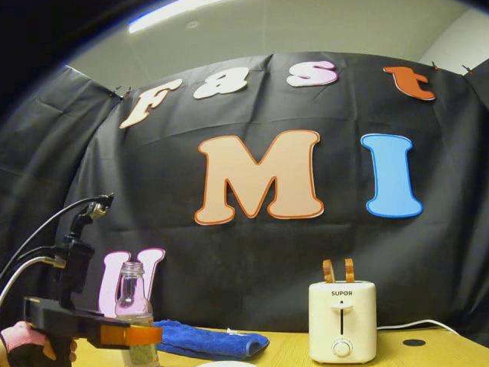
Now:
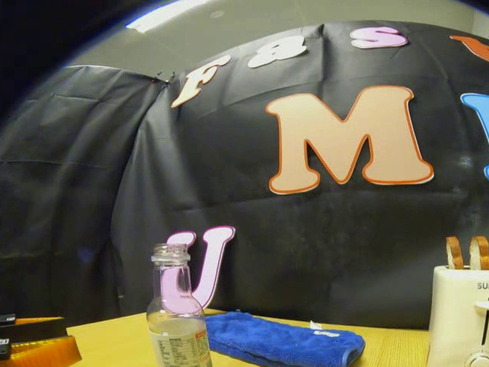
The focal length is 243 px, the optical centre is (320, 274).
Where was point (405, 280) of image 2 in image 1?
[299, 293]
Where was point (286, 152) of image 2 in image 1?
[209, 189]
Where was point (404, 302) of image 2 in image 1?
[298, 310]
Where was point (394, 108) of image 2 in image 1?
[300, 152]
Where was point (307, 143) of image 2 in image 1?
[227, 182]
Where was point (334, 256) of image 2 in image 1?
[244, 275]
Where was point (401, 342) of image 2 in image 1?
[298, 341]
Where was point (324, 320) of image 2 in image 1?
[239, 327]
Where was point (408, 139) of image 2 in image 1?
[307, 180]
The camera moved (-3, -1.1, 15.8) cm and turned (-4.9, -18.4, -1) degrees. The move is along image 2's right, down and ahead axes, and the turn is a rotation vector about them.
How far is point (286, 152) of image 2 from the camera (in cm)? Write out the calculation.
Match in image 1: (209, 189)
Lens distortion: too large to triangulate
Estimated depth: about 57.8 cm
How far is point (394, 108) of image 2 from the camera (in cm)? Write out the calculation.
Match in image 1: (300, 152)
Lens distortion: too large to triangulate
Estimated depth: about 45.9 cm
